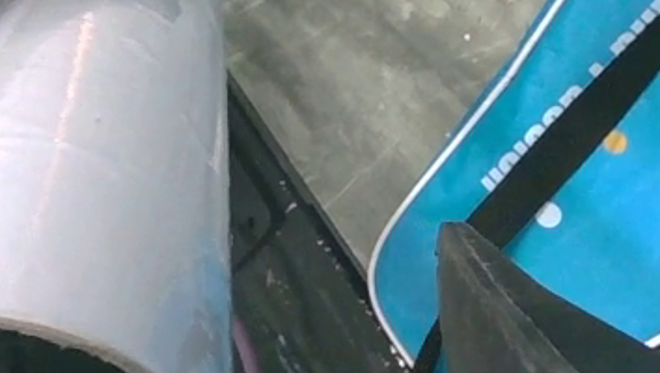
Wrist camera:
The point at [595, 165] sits 311 millimeters from the camera.
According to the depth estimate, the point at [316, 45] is 409 millimeters from the camera.
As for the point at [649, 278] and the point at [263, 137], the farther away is the point at [263, 137].
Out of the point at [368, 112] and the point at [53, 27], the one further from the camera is the point at [368, 112].
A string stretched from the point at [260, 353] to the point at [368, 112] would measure 149 millimeters.
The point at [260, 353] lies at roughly 447 millimeters from the camera.
